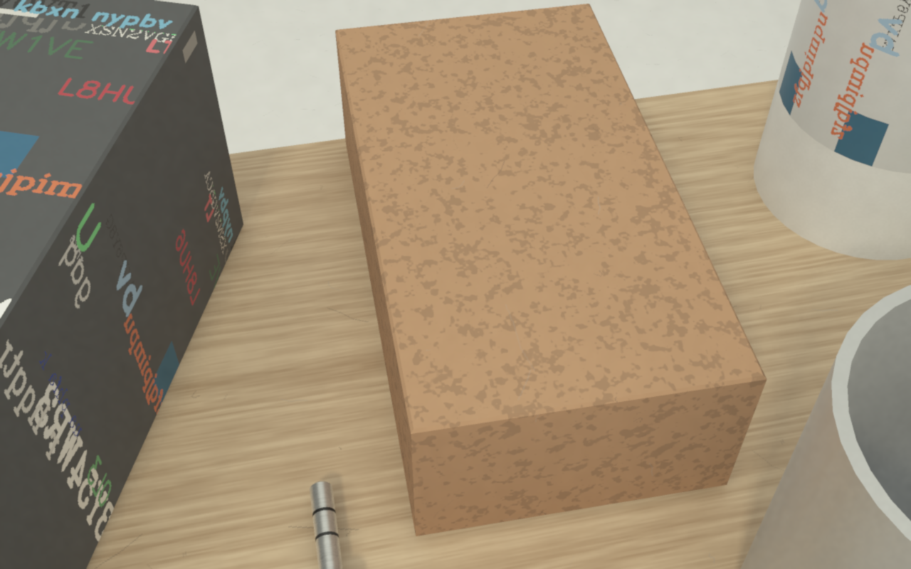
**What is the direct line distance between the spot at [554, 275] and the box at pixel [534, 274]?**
5 mm

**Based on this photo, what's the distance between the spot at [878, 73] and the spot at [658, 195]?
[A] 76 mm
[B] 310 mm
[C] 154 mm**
[A]

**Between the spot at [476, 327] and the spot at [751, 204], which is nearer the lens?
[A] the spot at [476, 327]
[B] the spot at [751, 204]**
[A]

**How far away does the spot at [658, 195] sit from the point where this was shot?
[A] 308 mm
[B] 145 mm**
[A]

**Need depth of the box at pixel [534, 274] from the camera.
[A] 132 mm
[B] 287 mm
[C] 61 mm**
[B]

